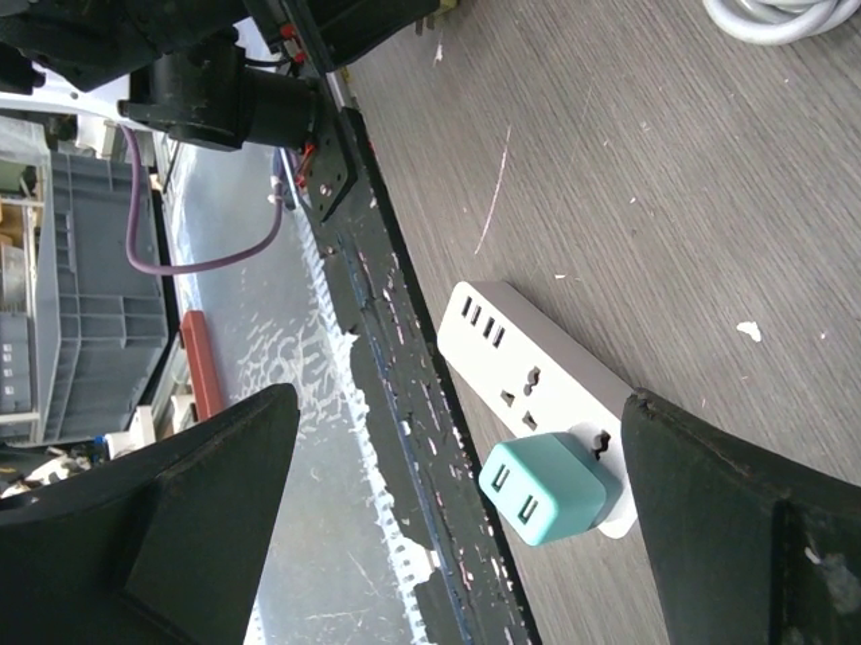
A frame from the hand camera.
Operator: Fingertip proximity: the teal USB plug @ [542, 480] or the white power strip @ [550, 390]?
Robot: The teal USB plug.
